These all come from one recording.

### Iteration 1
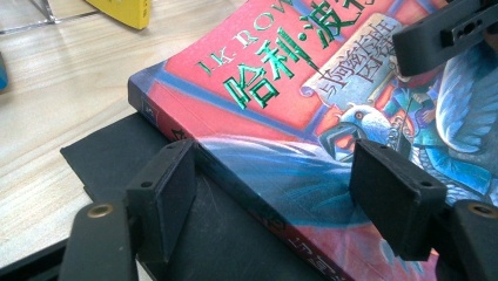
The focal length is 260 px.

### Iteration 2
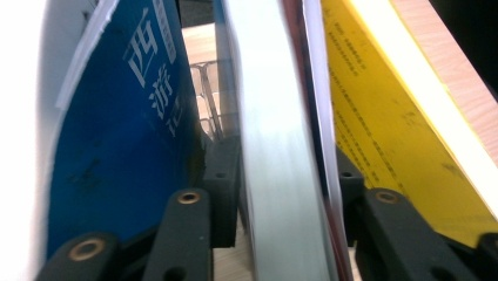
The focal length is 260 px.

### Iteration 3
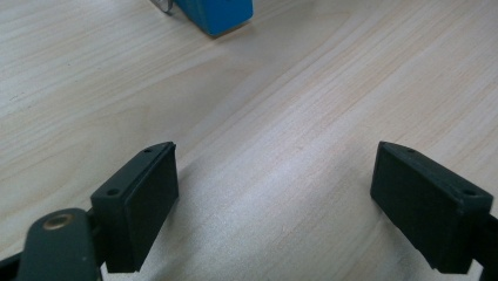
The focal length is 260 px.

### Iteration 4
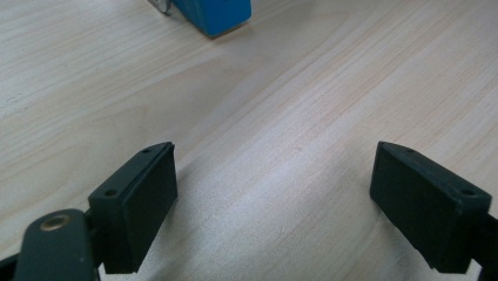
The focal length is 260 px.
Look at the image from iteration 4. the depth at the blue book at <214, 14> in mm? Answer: 133
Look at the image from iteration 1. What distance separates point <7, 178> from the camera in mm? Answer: 124
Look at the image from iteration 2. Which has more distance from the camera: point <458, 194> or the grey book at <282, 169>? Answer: point <458, 194>
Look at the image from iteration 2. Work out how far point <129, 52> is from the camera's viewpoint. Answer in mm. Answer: 94
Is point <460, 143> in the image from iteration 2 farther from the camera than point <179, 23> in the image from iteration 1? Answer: no
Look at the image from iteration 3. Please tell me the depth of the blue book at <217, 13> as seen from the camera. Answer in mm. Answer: 133
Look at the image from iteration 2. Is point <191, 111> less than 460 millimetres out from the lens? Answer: yes
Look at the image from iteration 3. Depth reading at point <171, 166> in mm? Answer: 86
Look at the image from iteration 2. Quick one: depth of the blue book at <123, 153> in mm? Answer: 100
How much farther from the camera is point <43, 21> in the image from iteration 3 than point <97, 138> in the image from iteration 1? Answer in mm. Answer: 47
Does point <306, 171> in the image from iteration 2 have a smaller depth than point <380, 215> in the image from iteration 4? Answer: yes
